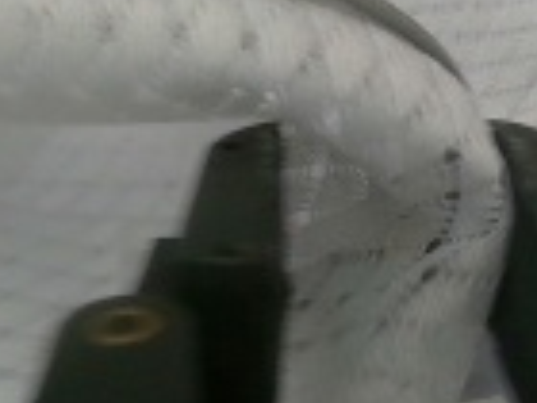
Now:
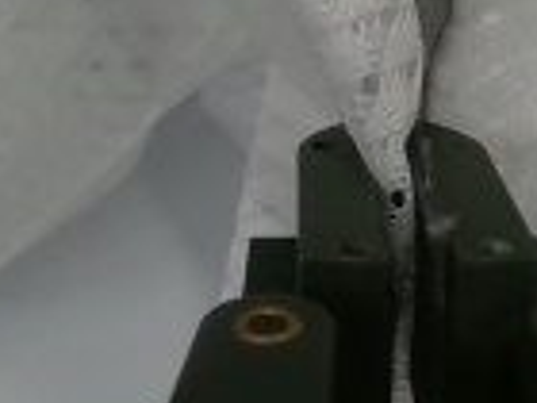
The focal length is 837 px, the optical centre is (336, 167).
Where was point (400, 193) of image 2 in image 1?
moved
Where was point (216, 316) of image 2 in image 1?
on the gripper
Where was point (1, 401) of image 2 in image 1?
out of view
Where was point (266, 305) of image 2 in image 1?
on the gripper
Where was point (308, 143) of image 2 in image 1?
on the gripper
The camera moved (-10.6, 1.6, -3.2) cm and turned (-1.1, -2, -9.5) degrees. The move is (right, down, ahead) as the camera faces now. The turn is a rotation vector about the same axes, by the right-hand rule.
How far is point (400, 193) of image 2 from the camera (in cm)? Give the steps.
Same point in image 1: it moved, so can't triangulate
Estimated depth ≈ 9.6 cm
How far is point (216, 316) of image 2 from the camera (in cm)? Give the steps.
Same point in image 1: it moves with the camera, so can't triangulate
Estimated depth ≈ 7.3 cm
